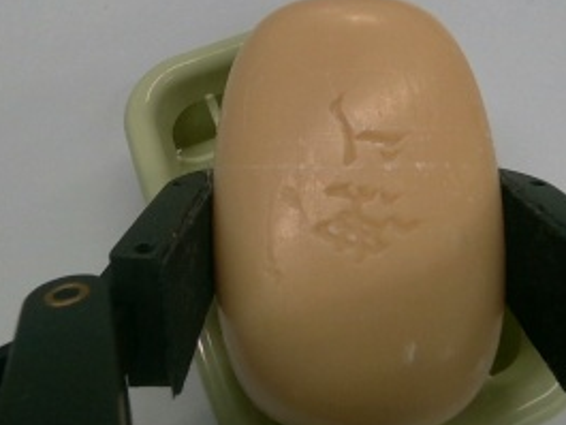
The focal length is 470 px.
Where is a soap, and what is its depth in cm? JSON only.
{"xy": [357, 233], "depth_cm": 7.6}
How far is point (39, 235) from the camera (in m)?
0.148
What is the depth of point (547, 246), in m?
0.076
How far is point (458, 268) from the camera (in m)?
0.076
